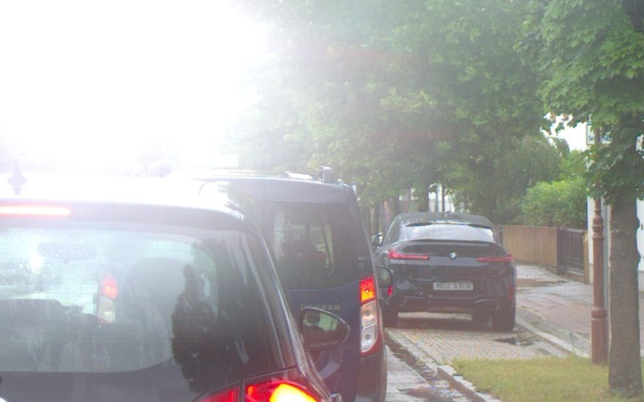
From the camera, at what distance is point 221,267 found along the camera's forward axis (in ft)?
17.7

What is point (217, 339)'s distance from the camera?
18.4 feet

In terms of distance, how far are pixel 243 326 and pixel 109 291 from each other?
34 centimetres

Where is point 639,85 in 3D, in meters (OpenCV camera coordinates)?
(2.35, -0.85, 16.55)

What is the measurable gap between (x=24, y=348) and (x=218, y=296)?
0.50m

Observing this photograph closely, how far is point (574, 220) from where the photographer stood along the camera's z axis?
63.2 m

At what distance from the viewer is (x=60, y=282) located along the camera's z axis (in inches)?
213

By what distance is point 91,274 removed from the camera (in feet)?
17.7

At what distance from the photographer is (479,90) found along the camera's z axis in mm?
43322

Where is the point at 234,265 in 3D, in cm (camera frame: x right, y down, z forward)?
(-22, 16, 552)

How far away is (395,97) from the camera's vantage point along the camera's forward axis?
42240 mm

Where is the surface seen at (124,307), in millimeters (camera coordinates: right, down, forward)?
(-480, 256, 5395)

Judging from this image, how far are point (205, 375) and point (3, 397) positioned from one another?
0.49m

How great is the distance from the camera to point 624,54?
16.1 metres

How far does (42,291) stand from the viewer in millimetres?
5388
